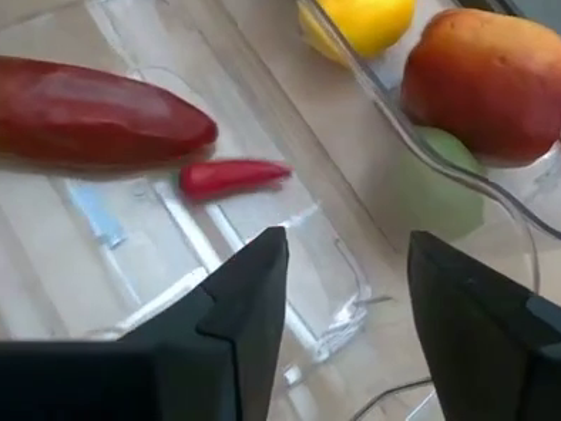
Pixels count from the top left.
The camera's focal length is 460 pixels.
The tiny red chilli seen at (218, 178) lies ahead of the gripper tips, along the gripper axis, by 4.4 inches.
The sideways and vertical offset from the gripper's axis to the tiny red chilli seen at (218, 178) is 2.1 inches left and 1.1 inches down.
